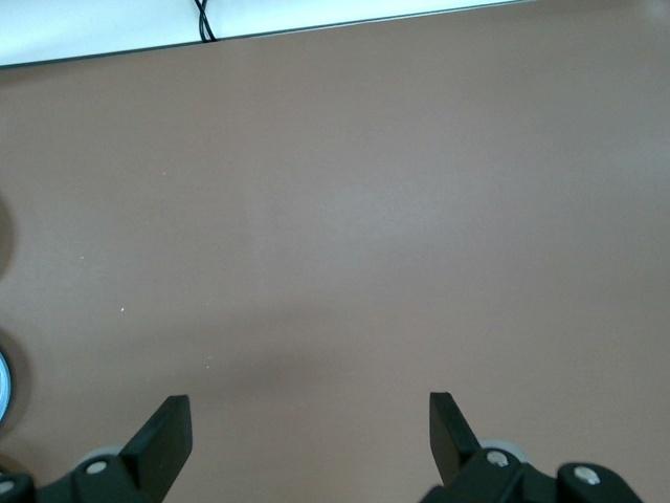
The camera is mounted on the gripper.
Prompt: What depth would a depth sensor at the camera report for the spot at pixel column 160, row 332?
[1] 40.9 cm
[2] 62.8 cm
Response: [2] 62.8 cm

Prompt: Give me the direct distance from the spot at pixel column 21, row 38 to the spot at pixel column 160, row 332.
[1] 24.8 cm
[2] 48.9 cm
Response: [2] 48.9 cm

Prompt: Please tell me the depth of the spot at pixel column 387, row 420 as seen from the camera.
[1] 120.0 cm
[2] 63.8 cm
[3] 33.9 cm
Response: [2] 63.8 cm

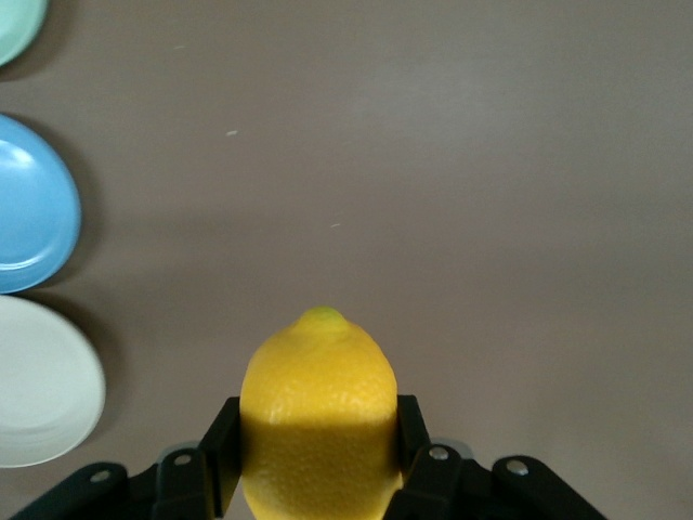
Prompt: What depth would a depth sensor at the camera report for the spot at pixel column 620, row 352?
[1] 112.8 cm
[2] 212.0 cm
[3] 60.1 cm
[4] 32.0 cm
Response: [3] 60.1 cm

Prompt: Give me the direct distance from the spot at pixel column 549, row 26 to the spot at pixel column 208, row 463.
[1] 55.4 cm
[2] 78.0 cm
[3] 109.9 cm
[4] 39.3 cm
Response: [1] 55.4 cm

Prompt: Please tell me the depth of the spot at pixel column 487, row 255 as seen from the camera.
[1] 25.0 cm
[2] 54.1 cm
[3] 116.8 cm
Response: [2] 54.1 cm

